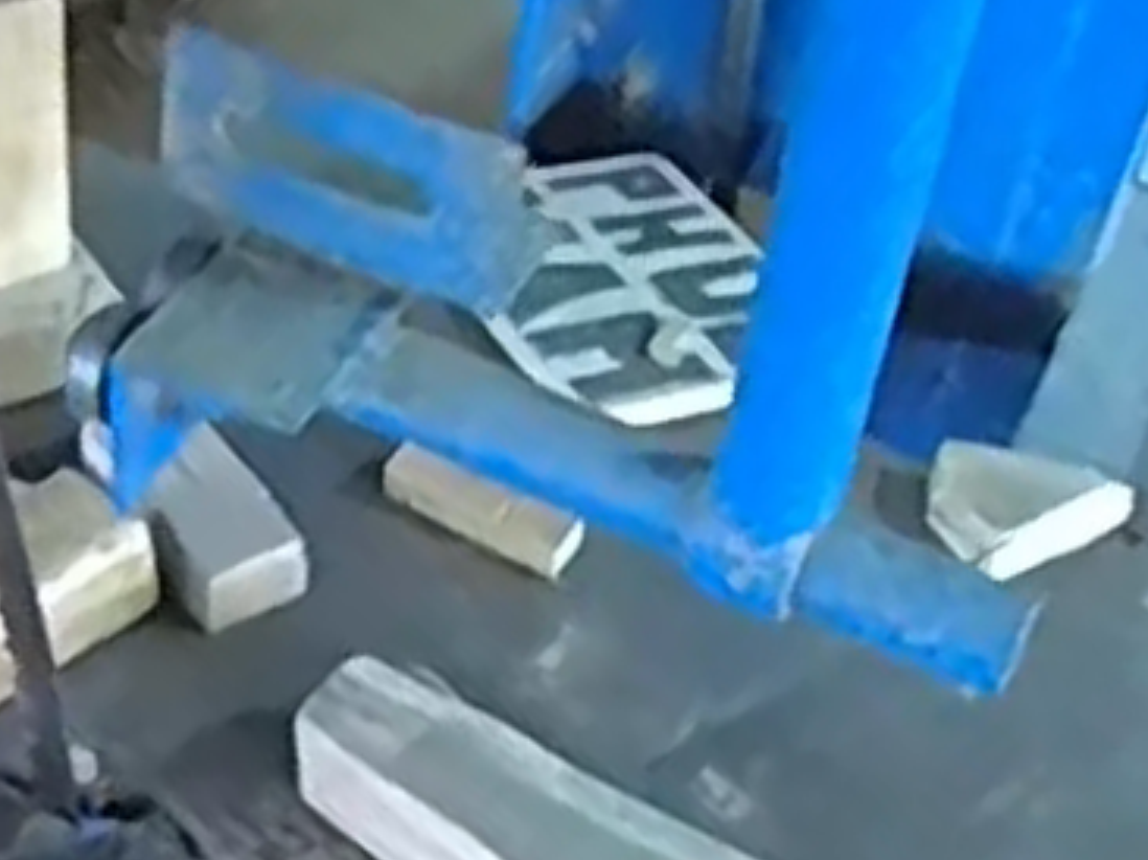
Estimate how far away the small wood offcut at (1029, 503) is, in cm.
83.9
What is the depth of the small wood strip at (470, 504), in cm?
80.8
